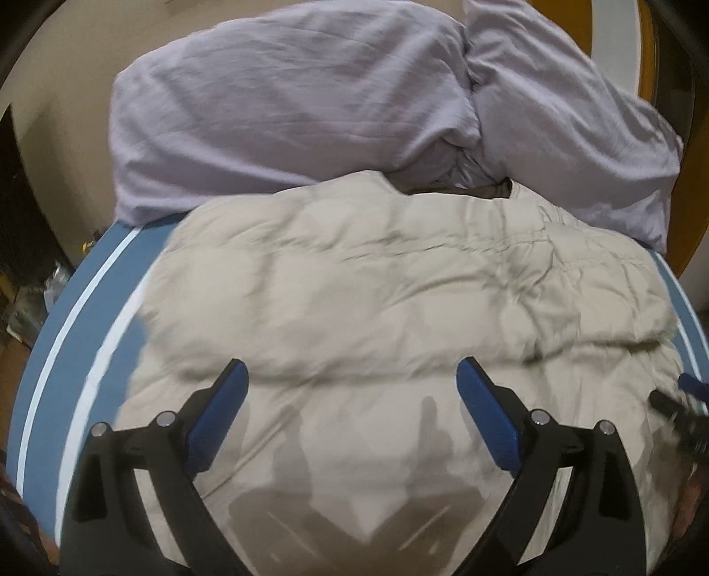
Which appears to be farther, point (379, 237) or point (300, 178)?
point (300, 178)

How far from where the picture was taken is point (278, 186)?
13.30 inches

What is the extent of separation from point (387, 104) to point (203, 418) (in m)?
0.355

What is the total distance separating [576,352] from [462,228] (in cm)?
13.3

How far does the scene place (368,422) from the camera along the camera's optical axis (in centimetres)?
13.1

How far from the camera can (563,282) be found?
7.27 inches

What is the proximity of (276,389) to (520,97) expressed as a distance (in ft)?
1.387

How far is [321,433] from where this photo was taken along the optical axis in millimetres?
130

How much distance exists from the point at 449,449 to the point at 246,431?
11.0cm

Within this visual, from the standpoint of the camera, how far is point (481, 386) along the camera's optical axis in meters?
0.085

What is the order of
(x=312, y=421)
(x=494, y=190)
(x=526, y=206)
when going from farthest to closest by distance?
(x=494, y=190) → (x=526, y=206) → (x=312, y=421)

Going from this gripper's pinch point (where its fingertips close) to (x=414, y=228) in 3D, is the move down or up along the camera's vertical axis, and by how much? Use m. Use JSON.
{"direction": "up", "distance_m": 0.082}

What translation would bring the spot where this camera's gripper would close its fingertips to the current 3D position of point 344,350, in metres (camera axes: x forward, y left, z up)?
(0.018, 0.005, 0.002)

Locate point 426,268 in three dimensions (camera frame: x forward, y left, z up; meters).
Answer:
(0.180, -0.050, 0.015)

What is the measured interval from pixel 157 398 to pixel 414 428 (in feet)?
0.561

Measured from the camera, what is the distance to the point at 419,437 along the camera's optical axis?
12.1cm

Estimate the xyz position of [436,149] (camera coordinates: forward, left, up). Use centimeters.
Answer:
(32.8, -11.4, 19.4)

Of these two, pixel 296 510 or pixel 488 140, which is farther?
pixel 488 140

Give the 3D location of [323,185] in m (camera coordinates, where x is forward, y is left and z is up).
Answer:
(0.323, 0.037, 0.131)

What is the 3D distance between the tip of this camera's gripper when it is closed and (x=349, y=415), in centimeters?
3.3

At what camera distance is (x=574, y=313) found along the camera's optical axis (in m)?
0.168

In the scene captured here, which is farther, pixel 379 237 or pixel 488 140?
pixel 488 140

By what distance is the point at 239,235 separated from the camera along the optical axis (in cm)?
19.9

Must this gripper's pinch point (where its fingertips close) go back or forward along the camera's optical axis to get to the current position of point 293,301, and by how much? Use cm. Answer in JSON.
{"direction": "forward", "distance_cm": 3.4}

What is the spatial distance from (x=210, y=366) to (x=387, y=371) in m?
0.105

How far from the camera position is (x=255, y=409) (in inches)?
5.51

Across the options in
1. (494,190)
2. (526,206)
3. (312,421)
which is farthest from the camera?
(494,190)
